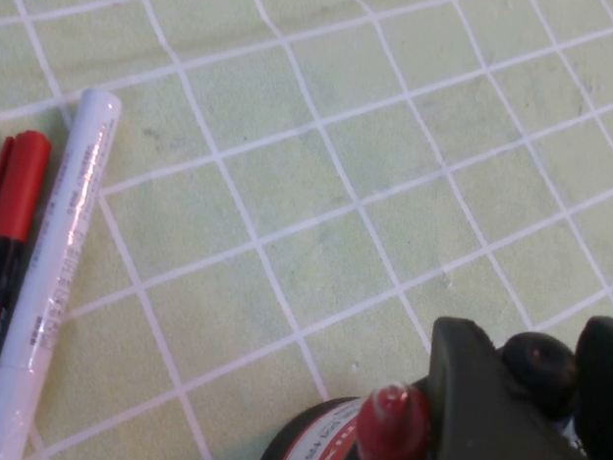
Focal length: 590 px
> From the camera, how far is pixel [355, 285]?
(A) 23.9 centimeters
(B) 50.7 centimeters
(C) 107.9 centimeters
(A)
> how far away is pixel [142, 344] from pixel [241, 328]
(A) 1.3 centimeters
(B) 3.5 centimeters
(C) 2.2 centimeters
(B)
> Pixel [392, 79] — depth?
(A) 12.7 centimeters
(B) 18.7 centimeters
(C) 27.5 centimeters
(C)
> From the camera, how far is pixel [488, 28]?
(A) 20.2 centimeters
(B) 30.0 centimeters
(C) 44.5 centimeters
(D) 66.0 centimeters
(B)
